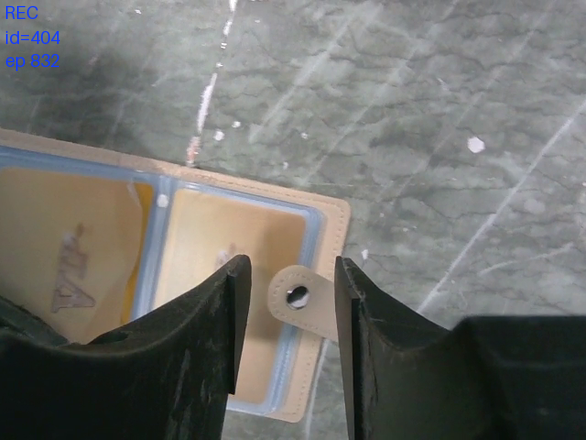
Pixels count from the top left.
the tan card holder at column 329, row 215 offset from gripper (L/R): right by 1.5 centimetres
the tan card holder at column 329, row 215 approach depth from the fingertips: 3.2 centimetres
